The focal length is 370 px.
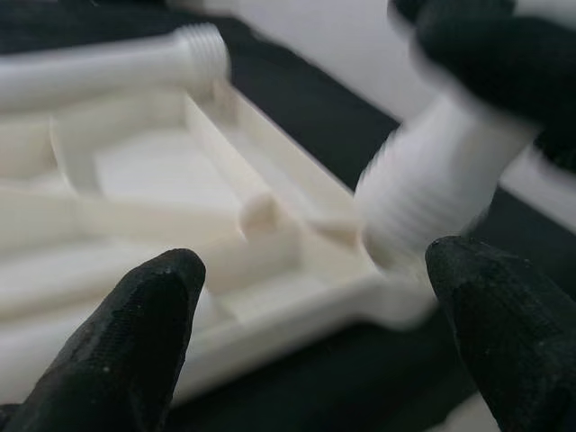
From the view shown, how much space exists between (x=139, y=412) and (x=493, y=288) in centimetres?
6.9

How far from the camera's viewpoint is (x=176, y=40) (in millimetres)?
357

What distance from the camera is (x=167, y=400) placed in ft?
0.250

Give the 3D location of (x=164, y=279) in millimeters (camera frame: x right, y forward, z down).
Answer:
(-28, 79, 14)

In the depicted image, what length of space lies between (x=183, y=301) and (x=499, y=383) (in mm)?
67

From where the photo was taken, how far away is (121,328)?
0.064 metres

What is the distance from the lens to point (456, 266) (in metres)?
0.084

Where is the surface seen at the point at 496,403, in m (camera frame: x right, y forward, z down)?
(0.039, 0.068, 0.035)

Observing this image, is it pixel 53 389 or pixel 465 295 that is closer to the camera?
pixel 53 389

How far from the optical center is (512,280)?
0.230ft

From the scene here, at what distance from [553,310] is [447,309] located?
0.026 m

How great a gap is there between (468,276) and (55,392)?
0.079 metres

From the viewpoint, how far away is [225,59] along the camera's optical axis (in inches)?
14.56

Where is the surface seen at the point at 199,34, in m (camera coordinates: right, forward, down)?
(-0.092, 0.359, -0.182)

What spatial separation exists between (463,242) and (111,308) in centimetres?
8.1

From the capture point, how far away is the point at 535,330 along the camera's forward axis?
62mm

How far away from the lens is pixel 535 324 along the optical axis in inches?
2.45

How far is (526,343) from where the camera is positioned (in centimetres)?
6.2

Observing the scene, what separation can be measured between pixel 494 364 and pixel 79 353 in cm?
7.5
